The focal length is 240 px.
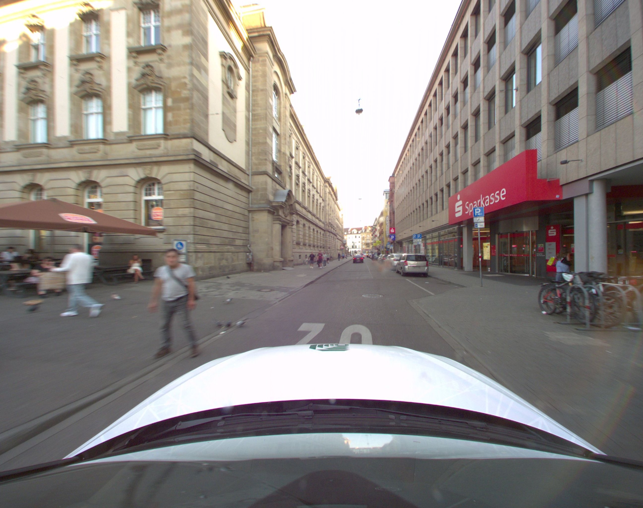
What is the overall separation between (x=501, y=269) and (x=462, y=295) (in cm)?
1042

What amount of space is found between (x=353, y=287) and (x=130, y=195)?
1303 centimetres

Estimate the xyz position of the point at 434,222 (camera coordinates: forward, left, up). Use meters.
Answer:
(24.95, -11.27, 3.07)

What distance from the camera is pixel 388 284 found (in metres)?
11.9

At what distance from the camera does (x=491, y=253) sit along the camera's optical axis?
54.9 ft

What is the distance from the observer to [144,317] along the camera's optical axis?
19.1 feet

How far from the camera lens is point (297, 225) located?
30961 millimetres

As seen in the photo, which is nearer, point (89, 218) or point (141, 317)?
point (141, 317)

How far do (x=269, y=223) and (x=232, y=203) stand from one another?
3.32 meters

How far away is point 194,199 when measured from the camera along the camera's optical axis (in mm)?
12813

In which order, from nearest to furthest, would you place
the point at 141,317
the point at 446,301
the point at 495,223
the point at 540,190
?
1. the point at 141,317
2. the point at 446,301
3. the point at 540,190
4. the point at 495,223

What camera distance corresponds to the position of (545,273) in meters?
5.89

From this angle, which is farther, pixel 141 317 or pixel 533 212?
pixel 533 212

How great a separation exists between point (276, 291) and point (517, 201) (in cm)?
1070

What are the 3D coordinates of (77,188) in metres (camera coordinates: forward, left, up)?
(13.82, 14.26, 3.61)

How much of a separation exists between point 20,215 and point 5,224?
0.61 meters

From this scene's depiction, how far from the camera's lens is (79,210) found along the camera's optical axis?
32.0 feet

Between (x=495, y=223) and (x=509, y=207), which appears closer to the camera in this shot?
(x=509, y=207)

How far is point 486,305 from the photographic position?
6655 mm

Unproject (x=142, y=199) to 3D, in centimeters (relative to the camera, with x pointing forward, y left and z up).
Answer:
(1357, 1034, 295)

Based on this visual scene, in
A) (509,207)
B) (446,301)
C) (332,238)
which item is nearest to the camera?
(446,301)

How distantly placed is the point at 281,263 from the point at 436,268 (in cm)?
1378

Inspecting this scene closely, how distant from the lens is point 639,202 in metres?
10.0
